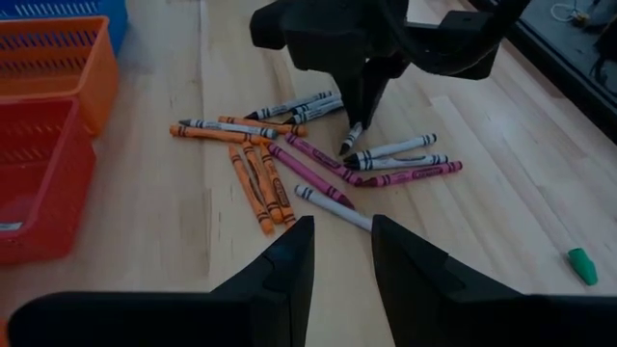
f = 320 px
Q1. How far must the arm move sideways so the gripper is aligned with the red basket @ [31, 157]? No need to be exact.
A1. 24 cm left.

Q2. The orange plastic basket @ [59, 64]: how far in front of the fingers, along the direction the hand points? No need to be exact.
A2. 24 cm.

Q3. Where's the orange plastic basket @ [59, 64] relative to the claw, left or right?
A3. Left.

Q4. What is the distance that the fingertips are from the pink crayon @ [324, 187]? No need to be exact.
A4. 14 cm.

